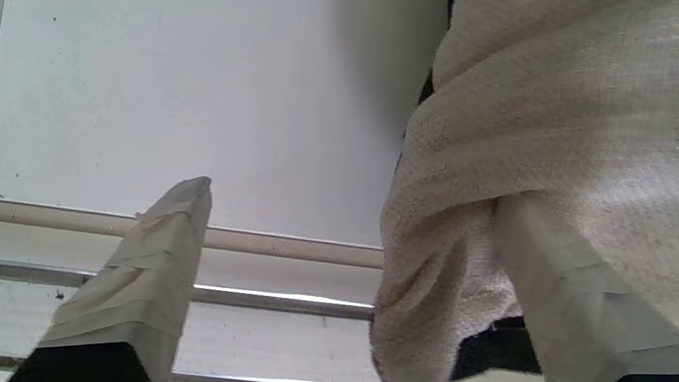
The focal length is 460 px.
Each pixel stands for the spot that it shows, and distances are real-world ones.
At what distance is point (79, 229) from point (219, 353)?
8.6 centimetres

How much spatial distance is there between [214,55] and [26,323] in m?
0.145

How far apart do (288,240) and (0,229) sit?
12.5 cm

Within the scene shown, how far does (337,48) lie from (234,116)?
0.178 ft

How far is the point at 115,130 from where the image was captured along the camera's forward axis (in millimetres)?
197

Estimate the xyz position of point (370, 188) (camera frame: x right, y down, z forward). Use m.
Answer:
(0.013, -0.001, 0.215)

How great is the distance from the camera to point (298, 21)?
205mm

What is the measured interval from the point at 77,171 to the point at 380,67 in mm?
141

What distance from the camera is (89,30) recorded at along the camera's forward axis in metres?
0.192

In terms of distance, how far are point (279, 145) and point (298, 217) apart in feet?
0.112

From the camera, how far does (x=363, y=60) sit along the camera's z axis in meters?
0.211

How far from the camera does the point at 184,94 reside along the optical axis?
20.0cm

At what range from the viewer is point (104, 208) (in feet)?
0.650

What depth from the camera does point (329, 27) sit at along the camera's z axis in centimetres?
20.7

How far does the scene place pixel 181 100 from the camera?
0.200 m

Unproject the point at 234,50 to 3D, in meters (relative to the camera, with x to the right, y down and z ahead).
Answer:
(-0.046, -0.060, 0.202)

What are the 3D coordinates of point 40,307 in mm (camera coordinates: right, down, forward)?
(-134, 52, 195)

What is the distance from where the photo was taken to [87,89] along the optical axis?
0.194m
